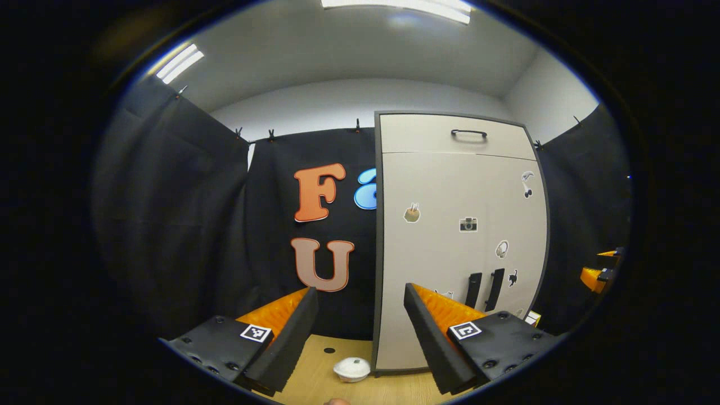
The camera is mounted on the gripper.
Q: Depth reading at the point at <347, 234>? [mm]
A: Approximately 875 millimetres
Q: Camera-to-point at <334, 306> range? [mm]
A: Approximately 809 millimetres
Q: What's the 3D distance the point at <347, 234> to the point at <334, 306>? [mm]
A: Approximately 456 millimetres
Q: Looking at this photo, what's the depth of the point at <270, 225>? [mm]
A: Approximately 920 millimetres
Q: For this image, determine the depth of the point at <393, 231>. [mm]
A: Approximately 516 millimetres
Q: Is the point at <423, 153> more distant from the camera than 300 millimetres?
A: Yes
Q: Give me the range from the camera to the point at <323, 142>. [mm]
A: Approximately 1016 millimetres
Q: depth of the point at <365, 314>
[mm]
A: Approximately 793 millimetres
